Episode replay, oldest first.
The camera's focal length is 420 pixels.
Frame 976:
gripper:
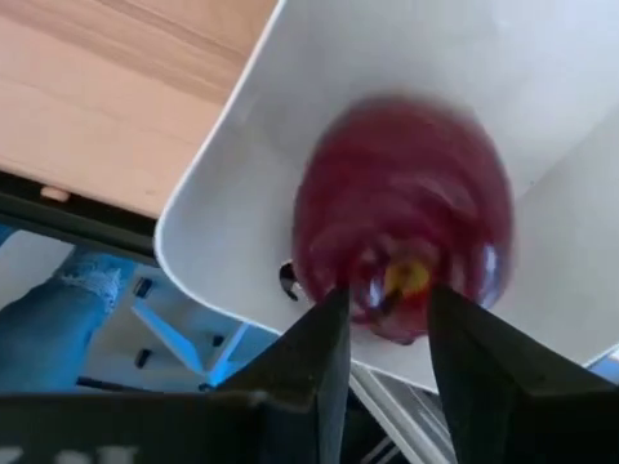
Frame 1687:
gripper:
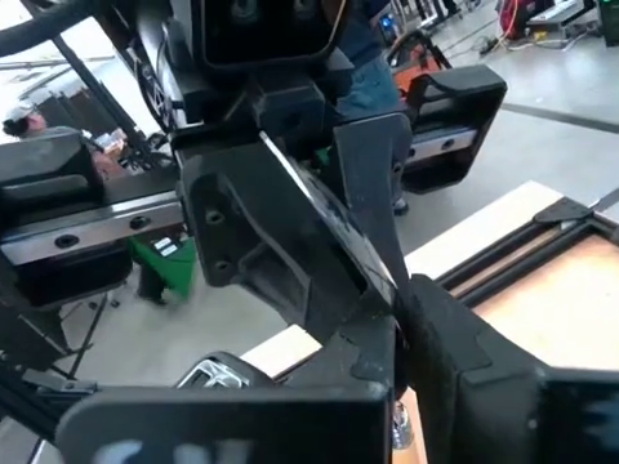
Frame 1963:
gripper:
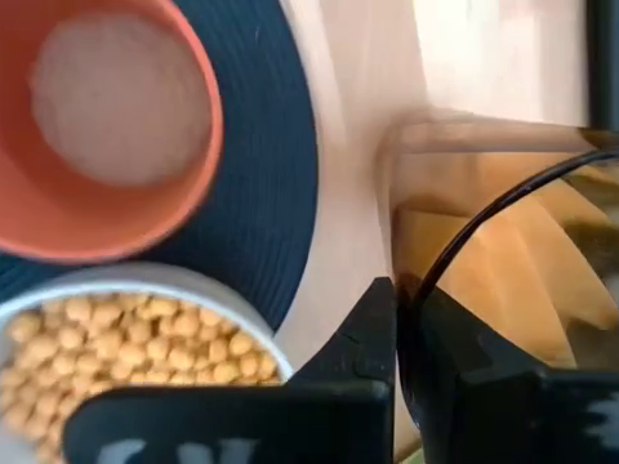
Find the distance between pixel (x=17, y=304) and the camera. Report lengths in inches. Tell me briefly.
The photo places pixel (x=17, y=304) at a depth of 6.1 in.

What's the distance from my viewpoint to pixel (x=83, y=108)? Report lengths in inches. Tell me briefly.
The photo places pixel (x=83, y=108) at a depth of 6.7 in.

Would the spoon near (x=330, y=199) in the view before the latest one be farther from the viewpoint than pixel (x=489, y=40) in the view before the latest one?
No

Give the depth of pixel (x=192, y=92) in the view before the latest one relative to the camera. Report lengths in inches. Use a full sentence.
Pixel (x=192, y=92) in the view before the latest one is at a depth of 5.2 in.

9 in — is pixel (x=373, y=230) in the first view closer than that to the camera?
Yes

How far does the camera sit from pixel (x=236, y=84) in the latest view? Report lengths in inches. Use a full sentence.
From the lens, pixel (x=236, y=84) in the latest view is about 8.2 in away.

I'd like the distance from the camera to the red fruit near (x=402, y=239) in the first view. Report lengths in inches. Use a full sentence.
The camera sees the red fruit near (x=402, y=239) in the first view at a depth of 4.7 in.

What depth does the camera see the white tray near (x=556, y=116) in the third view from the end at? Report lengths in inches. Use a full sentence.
The range from the camera to the white tray near (x=556, y=116) in the third view from the end is 6.3 in.

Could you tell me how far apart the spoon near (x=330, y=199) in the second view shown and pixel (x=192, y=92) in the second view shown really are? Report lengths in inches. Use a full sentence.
A straight line from the spoon near (x=330, y=199) in the second view shown to pixel (x=192, y=92) in the second view shown would be 2.1 in long.

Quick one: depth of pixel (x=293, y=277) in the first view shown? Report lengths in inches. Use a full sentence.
The distance from the camera to pixel (x=293, y=277) in the first view shown is 5.6 in.

